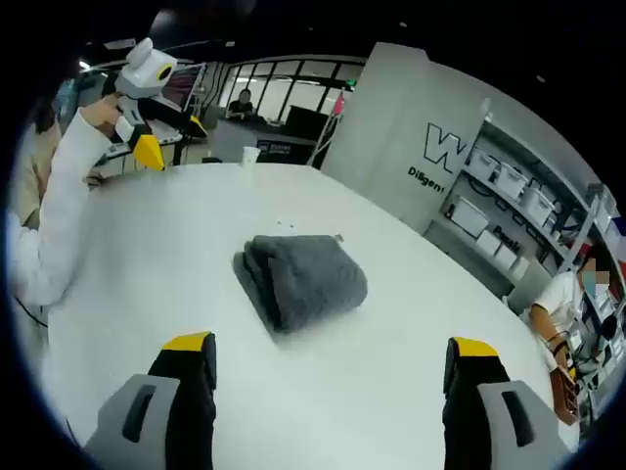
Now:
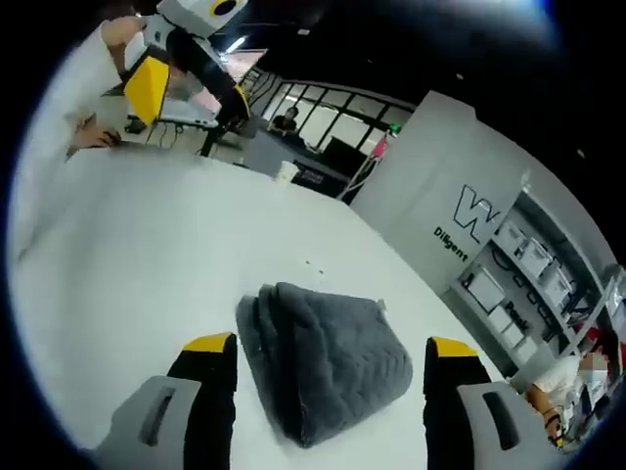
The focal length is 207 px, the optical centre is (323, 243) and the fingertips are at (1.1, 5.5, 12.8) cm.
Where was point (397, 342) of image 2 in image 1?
[350, 260]
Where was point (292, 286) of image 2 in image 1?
[264, 236]
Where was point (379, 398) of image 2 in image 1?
[335, 297]
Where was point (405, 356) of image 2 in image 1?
[356, 268]
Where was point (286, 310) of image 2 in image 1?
[260, 251]
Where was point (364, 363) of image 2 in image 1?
[320, 274]
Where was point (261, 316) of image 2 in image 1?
[248, 261]
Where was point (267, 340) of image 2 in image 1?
[255, 275]
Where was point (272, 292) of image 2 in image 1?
[251, 244]
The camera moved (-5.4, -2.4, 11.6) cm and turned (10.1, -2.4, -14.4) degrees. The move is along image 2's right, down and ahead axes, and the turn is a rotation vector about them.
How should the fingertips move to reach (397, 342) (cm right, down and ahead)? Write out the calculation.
In image 1: (350, 260)
Lens distortion: too large to triangulate
Estimated depth ≈ 24.4 cm
Right of the camera ≈ 9.9 cm
Down from the camera ≈ 13.2 cm
Offset = (right, down, depth) - fingertips = (9.9, 13.2, 24.4) - (1.1, 5.5, 12.8) = (8.8, 7.7, 11.6) cm
Between the fingers? no
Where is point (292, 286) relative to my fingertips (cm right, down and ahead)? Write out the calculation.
In image 1: (264, 236)
Lens distortion: too large to triangulate
Estimated depth ≈ 23.9 cm
Right of the camera = (x - centre x) * depth / focal length = (292 - 323) * 23.9 / 207 = -3.6 cm
Down from the camera = (y - centre y) * depth / focal length = (286 - 243) * 23.9 / 207 = 5.0 cm
Offset = (right, down, depth) - fingertips = (-3.6, 5.0, 23.9) - (1.1, 5.5, 12.8) = (-4.7, -0.5, 11.1) cm
Between the fingers? no
